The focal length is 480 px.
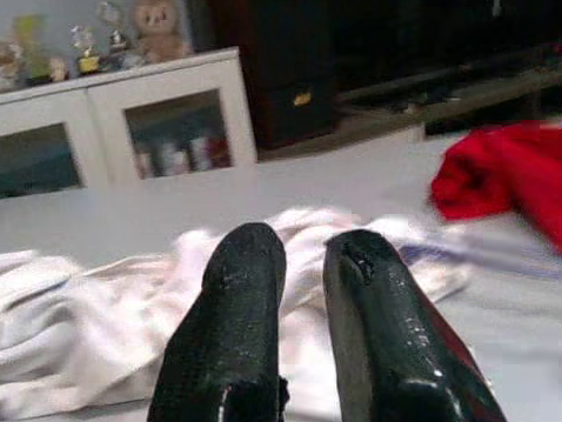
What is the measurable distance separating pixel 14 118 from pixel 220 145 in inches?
20.29

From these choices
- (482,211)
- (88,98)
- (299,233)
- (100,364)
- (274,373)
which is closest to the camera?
(274,373)

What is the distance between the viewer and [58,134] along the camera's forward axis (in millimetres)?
1074

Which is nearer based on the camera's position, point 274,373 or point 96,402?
point 274,373

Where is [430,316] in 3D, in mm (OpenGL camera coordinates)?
(22, -15, -69)

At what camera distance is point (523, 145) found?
1.689 feet

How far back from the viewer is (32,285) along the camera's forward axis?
0.366 meters

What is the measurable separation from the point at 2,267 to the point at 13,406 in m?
0.130

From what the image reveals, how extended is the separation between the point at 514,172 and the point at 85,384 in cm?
42.4

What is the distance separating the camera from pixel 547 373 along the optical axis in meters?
0.275

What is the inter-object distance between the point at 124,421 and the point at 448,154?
424mm

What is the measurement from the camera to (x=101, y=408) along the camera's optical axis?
300 mm

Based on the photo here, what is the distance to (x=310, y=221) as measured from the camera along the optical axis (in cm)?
34.2

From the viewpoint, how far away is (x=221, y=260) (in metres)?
0.082

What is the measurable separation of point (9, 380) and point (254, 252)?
28.6cm

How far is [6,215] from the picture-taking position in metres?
0.791

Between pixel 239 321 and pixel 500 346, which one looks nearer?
pixel 239 321

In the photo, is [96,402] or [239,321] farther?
[96,402]

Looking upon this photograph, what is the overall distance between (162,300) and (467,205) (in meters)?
0.338

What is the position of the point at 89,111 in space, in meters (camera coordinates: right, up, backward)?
(-0.445, 0.233, -1.087)

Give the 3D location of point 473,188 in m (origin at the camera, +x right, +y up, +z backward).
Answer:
(0.210, 0.025, -0.527)

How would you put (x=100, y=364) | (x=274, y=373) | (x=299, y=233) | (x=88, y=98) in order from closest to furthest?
(x=274, y=373) → (x=100, y=364) → (x=299, y=233) → (x=88, y=98)

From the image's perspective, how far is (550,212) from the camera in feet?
1.387
